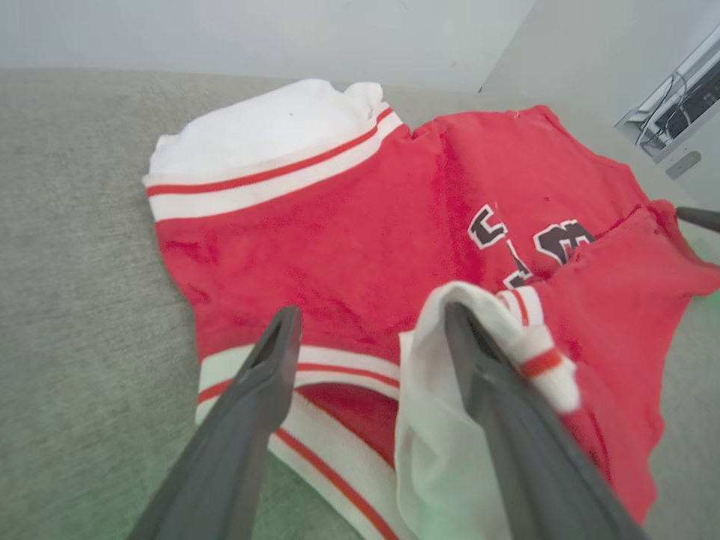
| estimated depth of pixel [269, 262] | 18.6cm |
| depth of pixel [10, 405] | 12.8cm |
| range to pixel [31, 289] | 15.4cm |
